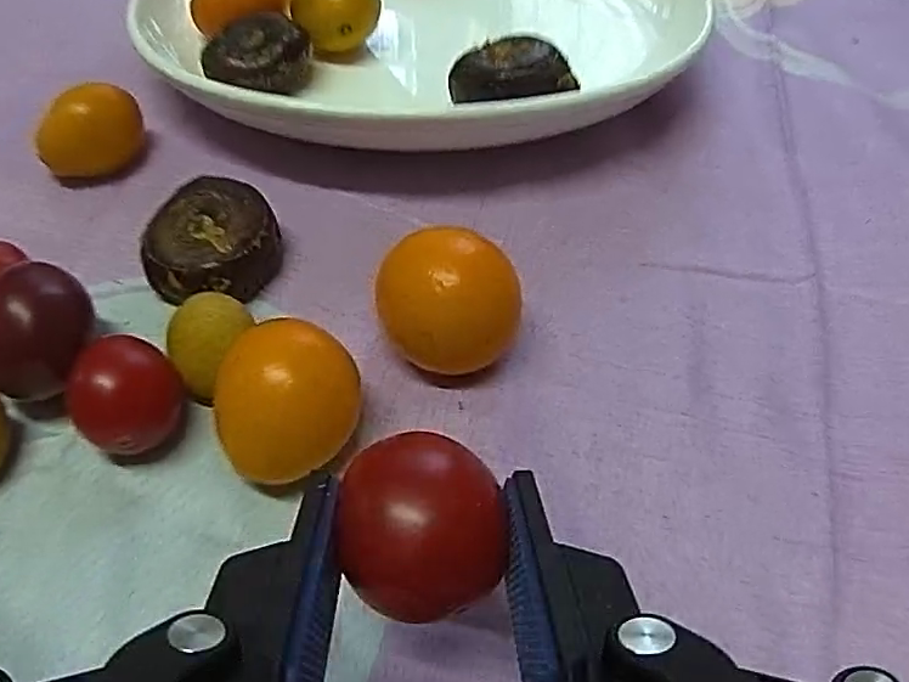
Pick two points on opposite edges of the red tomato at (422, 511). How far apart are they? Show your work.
Actual size ≈ 3.1 cm
Opposite edges: (422, 430), (422, 623)
Apparent size = 623 − 430 = 193 px
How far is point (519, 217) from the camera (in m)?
0.245
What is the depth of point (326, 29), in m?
0.284
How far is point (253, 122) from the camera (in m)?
0.248
